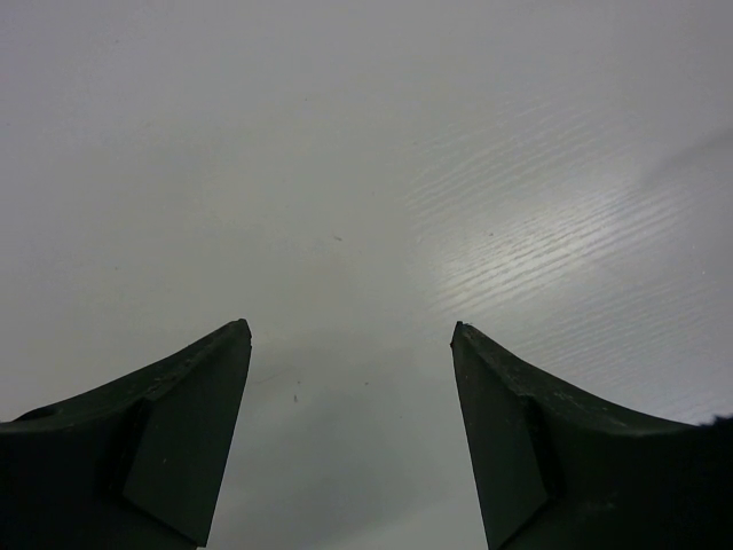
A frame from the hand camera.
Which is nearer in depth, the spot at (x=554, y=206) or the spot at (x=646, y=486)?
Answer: the spot at (x=646, y=486)
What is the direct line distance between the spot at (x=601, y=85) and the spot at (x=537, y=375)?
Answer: 23.2 cm
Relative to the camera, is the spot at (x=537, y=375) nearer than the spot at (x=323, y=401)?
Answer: yes
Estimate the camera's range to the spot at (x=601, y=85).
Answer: 26.0 cm
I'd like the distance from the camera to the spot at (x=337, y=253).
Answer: 25.9 cm
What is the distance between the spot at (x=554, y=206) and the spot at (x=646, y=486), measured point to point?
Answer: 22.4 cm
